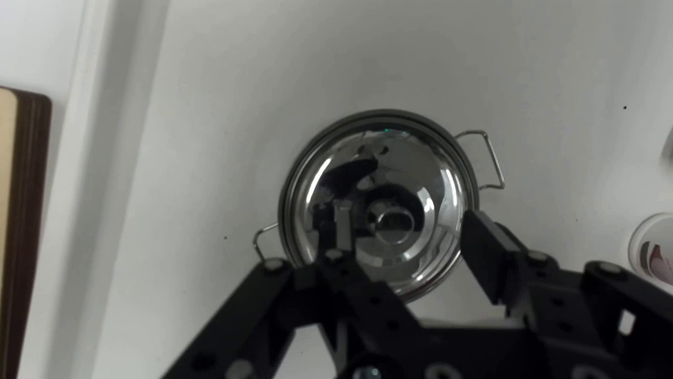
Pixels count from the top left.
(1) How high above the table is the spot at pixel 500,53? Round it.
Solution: approximately 0 cm
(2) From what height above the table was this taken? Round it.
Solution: approximately 22 cm
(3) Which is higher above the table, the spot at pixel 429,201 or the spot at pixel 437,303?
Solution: the spot at pixel 429,201
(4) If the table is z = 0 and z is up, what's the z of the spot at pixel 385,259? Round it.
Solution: approximately 4 cm
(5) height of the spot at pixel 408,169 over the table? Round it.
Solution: approximately 4 cm
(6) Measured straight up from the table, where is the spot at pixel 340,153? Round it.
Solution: approximately 3 cm
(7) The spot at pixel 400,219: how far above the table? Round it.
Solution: approximately 4 cm
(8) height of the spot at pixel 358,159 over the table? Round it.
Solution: approximately 3 cm
